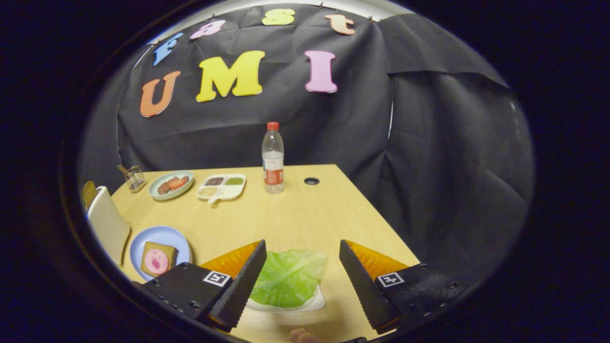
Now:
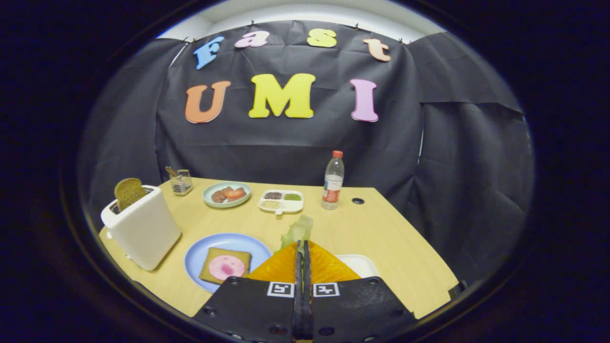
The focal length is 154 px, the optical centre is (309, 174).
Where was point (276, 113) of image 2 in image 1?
[223, 94]
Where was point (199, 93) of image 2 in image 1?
[153, 87]
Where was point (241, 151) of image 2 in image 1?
[190, 137]
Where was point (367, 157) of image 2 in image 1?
[326, 132]
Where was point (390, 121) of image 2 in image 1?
[353, 93]
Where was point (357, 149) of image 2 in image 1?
[315, 123]
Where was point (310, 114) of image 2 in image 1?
[258, 90]
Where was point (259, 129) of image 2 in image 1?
[207, 112]
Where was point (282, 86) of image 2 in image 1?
[229, 66]
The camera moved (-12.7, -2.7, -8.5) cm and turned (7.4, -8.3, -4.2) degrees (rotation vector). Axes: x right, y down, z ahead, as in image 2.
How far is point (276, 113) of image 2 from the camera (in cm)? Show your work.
Same point in image 1: (223, 94)
Lens distortion: too large to triangulate
Depth: about 75.6 cm
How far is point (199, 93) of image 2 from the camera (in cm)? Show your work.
Same point in image 1: (153, 87)
Lens distortion: too large to triangulate
Depth: about 62.3 cm
